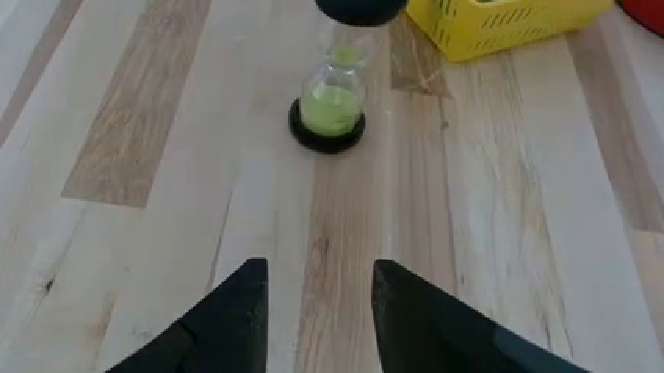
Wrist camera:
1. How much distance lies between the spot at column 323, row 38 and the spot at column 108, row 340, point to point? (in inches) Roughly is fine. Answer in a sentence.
The direct distance between the spot at column 323, row 38 and the spot at column 108, row 340 works out to 10 in.
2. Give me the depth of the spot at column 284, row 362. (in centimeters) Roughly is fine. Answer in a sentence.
The camera sees the spot at column 284, row 362 at a depth of 23 cm.
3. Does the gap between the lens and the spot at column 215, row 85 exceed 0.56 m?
nope
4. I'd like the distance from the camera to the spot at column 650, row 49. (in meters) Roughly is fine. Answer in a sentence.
The distance from the camera to the spot at column 650, row 49 is 0.40 m.
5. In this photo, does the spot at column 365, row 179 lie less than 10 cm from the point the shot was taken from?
nope
